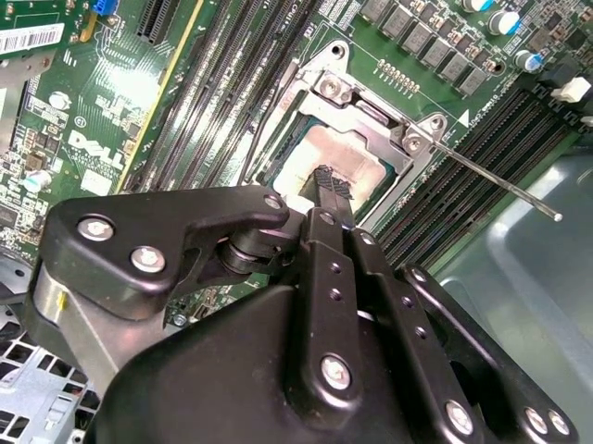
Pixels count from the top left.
depth at the cpu at (345, 149)	0.166 metres
viewer distance to the thin socket lever at (492, 177)	0.129 metres
sensor-to-spot at pixel (435, 211) distance	0.187 metres
the spot at pixel (95, 285)-the spot at pixel (34, 67) closer to camera	The spot at pixel (95, 285)
the thin socket lever at (492, 177) to the cpu at (345, 149) dist	0.062 metres
the spot at pixel (233, 165) ↔ the spot at pixel (507, 362) distance	0.134 metres
depth at the spot at pixel (38, 331)	0.075 metres
